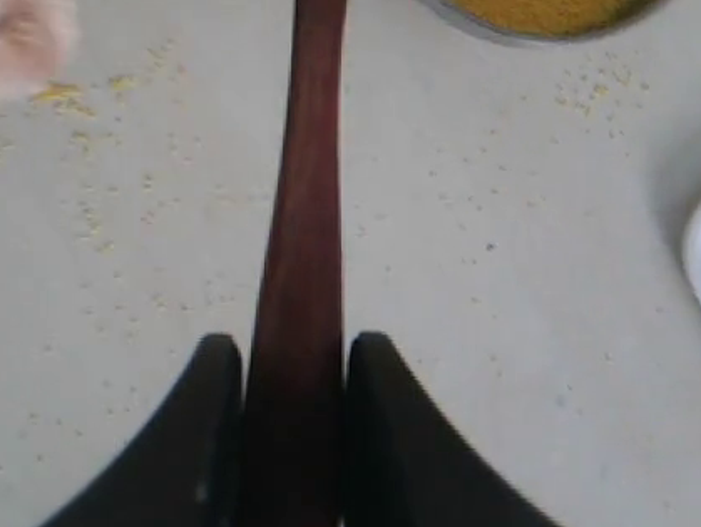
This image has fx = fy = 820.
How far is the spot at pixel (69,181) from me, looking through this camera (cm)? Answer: 33.9
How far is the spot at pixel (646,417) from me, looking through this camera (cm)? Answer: 40.4
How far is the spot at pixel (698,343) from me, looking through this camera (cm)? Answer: 40.5
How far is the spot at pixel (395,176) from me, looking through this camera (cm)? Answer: 36.7
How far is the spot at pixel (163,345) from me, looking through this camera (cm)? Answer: 35.6
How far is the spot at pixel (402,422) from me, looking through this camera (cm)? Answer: 9.4
